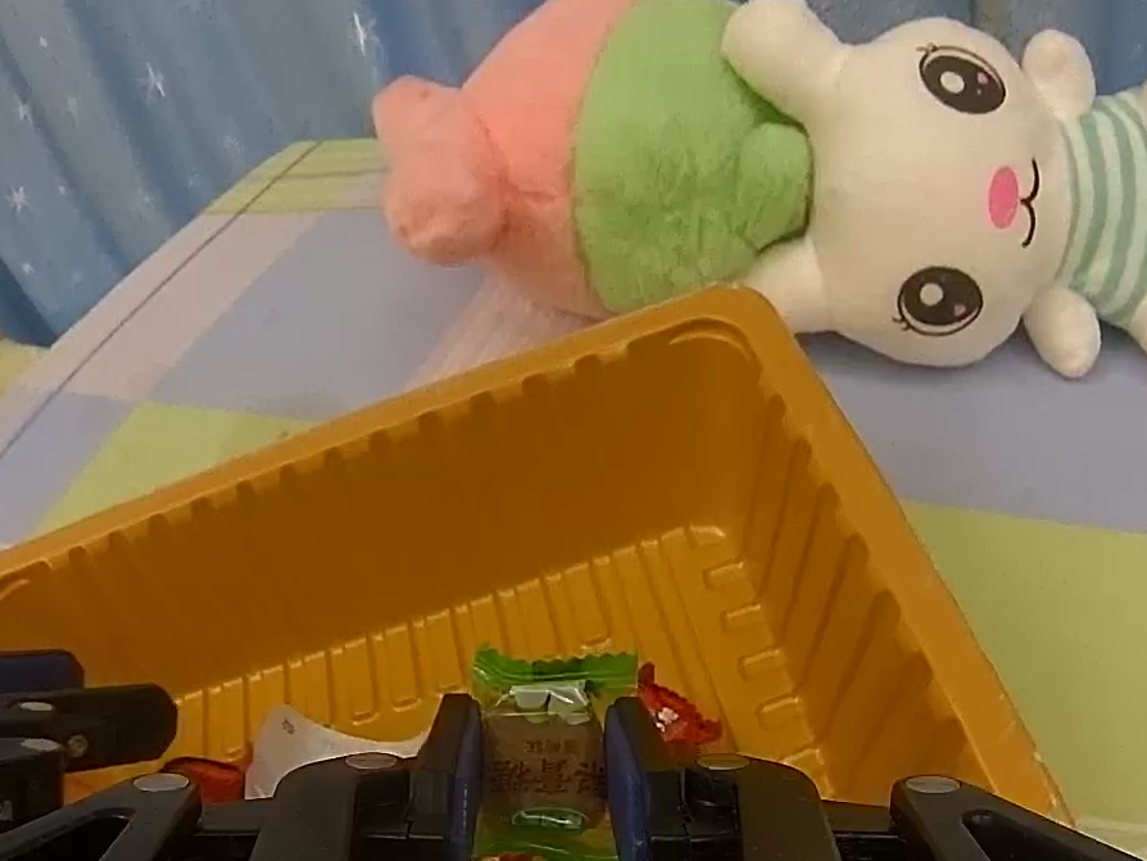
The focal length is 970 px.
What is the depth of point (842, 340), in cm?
35.1
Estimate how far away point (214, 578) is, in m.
0.285
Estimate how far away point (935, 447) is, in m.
0.305
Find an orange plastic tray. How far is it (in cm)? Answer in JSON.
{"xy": [353, 476], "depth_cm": 27.3}
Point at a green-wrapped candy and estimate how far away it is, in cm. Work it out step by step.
Position in the image: (545, 752)
Edges: (538, 857), (556, 657)
Apparent size = √((556 - 538)² + (857 - 657)²) = 201 px
Real size ≈ 3.0 cm
Distance = focal length · real size / apparent size = 970 · 3.0 / 201 = 14.5 cm
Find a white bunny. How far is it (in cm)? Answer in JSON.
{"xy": [802, 194], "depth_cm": 31.1}
